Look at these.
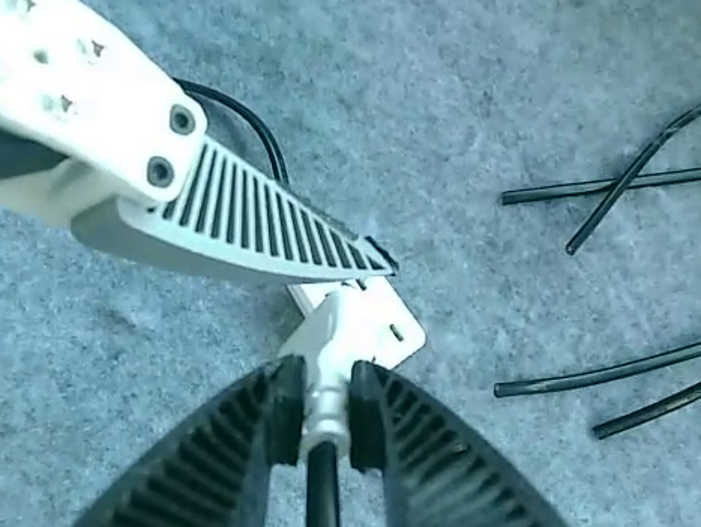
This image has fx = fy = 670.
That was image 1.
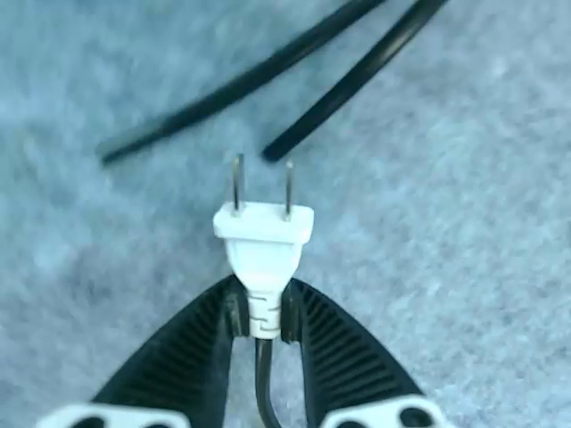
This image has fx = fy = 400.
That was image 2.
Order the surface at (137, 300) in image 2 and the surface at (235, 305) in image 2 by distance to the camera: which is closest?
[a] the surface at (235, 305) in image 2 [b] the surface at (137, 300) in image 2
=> a
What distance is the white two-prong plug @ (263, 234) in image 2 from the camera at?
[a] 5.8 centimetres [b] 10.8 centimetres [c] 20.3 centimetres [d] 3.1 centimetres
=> b
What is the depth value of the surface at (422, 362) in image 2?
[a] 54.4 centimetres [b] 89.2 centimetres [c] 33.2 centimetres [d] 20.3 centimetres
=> d
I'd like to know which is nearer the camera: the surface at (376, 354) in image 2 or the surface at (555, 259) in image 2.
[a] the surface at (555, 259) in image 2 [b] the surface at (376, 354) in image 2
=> b
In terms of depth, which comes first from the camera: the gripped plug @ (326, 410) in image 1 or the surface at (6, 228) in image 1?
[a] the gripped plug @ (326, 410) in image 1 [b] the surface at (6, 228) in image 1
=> a
